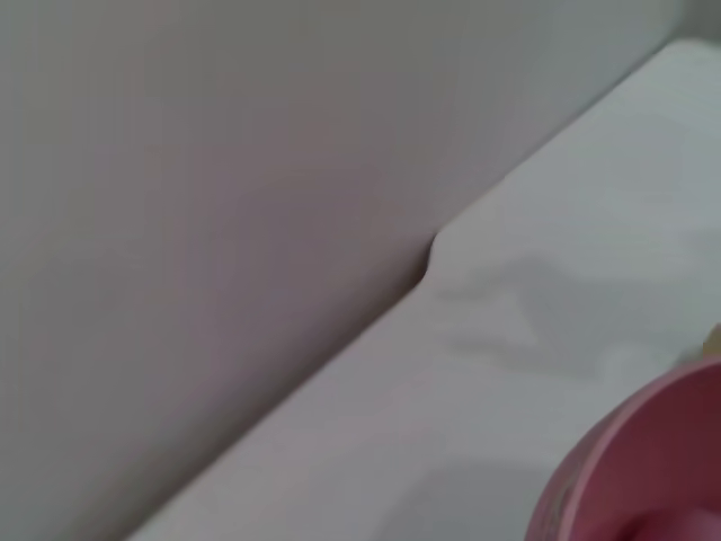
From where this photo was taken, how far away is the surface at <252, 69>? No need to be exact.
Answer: 300 mm
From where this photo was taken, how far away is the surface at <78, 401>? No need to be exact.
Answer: 322 mm
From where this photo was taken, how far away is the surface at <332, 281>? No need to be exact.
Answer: 434 mm
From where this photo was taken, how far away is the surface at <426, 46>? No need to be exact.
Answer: 385 mm
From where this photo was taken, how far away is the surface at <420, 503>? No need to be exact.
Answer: 364 mm
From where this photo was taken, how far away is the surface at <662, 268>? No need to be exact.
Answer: 473 mm
